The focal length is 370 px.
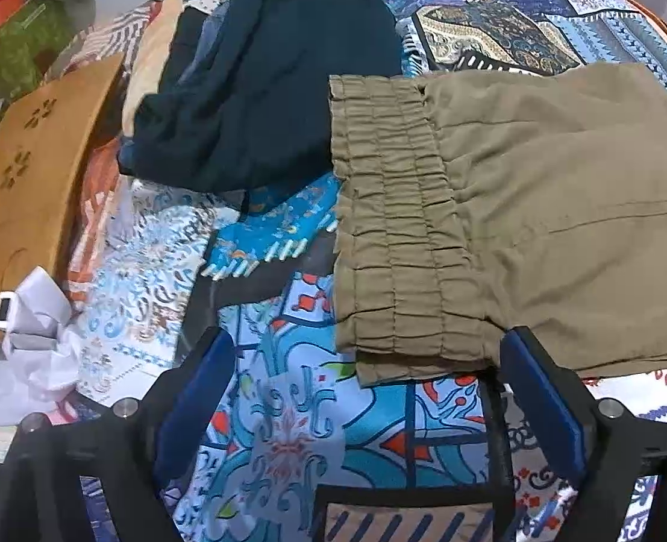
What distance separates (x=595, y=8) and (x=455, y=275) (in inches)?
22.85

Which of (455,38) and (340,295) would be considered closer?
(340,295)

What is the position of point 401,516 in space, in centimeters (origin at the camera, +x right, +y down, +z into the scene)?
(2.0, 8.4, 10.3)

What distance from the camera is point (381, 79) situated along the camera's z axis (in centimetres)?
19.3

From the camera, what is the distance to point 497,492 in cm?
9.5

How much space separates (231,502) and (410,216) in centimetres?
16.7

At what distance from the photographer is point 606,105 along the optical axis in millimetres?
206

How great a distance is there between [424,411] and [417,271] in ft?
0.169

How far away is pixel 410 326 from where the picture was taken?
124 millimetres

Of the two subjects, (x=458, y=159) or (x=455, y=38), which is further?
(x=455, y=38)

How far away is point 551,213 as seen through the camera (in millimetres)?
135

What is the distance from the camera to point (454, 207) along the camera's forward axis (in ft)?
0.478

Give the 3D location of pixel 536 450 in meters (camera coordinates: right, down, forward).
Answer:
(0.065, 0.062, 0.099)

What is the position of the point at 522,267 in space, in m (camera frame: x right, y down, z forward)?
(0.067, 0.000, 0.120)

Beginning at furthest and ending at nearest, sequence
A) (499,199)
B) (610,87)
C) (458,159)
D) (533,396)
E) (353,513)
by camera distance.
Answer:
(610,87)
(458,159)
(499,199)
(353,513)
(533,396)

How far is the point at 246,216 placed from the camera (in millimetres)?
339

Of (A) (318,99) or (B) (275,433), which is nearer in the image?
(B) (275,433)

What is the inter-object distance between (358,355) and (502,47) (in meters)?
0.317

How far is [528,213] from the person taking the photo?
0.137 meters

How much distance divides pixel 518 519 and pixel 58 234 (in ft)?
1.562

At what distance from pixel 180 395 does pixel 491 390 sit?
0.104 m

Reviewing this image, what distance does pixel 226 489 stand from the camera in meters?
0.172

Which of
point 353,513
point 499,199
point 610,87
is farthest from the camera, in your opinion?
point 610,87
